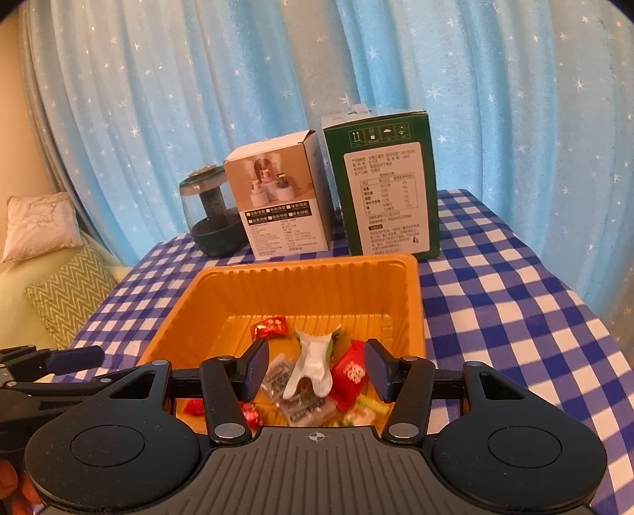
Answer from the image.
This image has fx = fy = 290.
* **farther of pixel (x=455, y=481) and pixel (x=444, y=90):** Pixel (x=444, y=90).
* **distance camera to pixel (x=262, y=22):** 54.0 cm.
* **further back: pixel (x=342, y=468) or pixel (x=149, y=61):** Pixel (x=149, y=61).
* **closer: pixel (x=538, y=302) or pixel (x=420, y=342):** Pixel (x=420, y=342).
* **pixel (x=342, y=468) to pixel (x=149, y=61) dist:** 100.9 cm.
